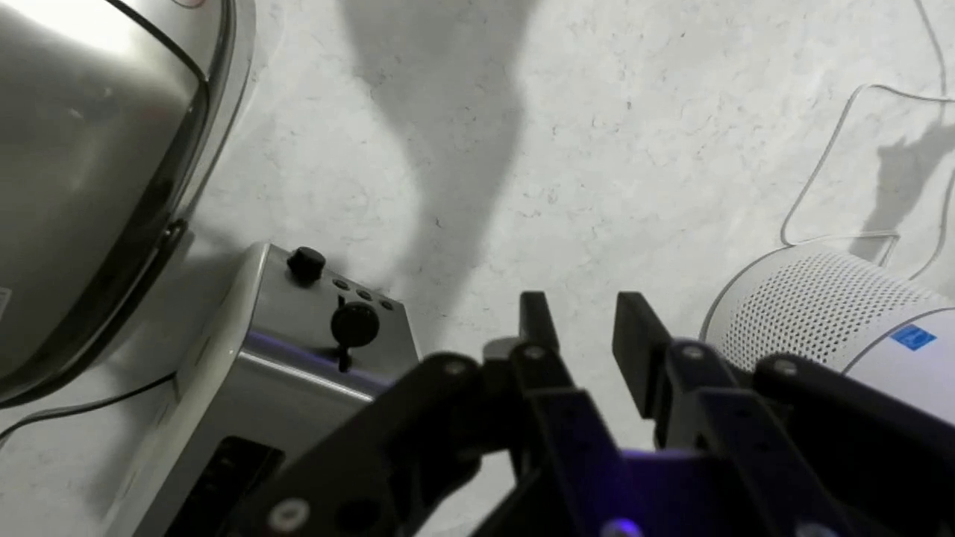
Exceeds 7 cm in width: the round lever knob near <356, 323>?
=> No.
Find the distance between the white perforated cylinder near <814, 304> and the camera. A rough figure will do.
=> 54 cm.
